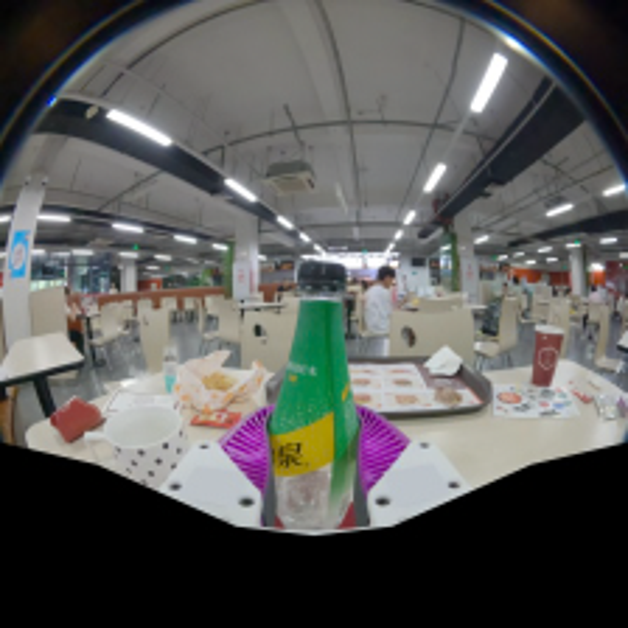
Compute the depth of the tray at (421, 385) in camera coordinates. about 0.44 m
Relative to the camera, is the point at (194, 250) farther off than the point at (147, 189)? yes
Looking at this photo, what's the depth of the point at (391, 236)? about 6.79 m
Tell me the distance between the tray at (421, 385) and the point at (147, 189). about 6.02 m
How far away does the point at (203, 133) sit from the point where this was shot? about 2.83 m
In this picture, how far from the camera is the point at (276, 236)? about 7.06 m
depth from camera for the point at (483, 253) about 5.87 m
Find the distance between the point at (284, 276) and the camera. about 7.06 m
